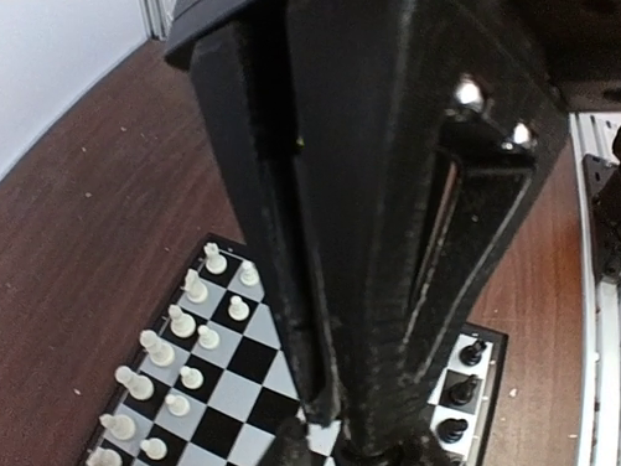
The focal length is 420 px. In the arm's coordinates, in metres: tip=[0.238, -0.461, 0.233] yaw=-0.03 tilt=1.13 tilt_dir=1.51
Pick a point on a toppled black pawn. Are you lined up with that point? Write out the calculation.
Toppled black pawn: pixel (453, 430)
Where the gripper would land if it went straight down: (356, 436)
Error right in the picture ≈ 0.082 m
Error up in the picture ≈ 0.039 m
Picture right, in the arm's axes = (cos(yaw), sin(yaw)) = (cos(-0.03), sin(-0.03)) = (1.000, -0.030)
Picture up, in the arm's axes = (-sin(yaw), cos(yaw)) = (0.030, 1.000)
Move = error right × picture right + error up × picture up = 0.082 × (1.000, -0.030) + 0.039 × (0.030, 1.000) = (0.083, 0.037) m
Target = tip + move = (0.238, -0.461) + (0.083, 0.037) = (0.321, -0.424) m
Length of the move = √(0.083² + 0.037²) = 0.091 m
Lined up (within 0.02 m)? 0.091 ≥ 0.02, so no
